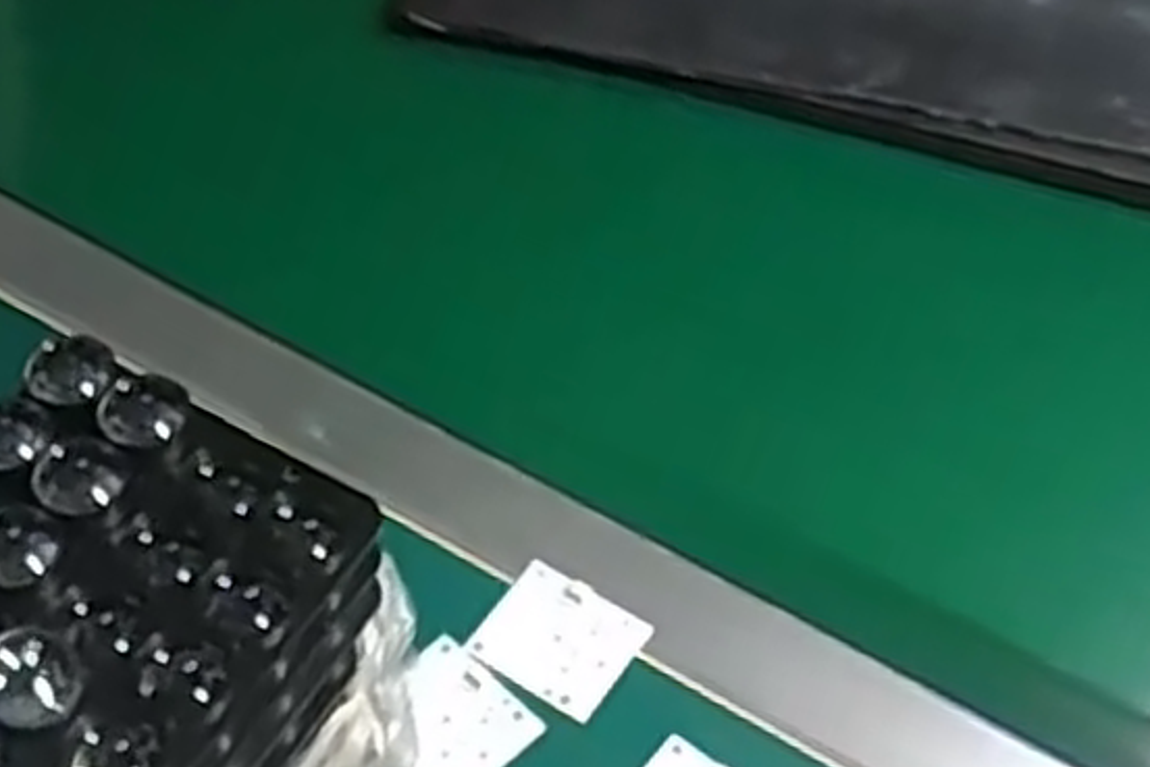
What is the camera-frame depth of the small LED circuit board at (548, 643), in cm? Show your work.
Opposite edges: (496, 603), (619, 681)
Actual span parallel to the image plane ≈ 4.9 cm
Span in pixels = √((619 - 496)² + (681 - 603)²) = 146 px
Focal length ≈ 1460 px
Distance = focal length · actual span / span in pixels = 1460 · 4.9 / 146 = 49.0 cm
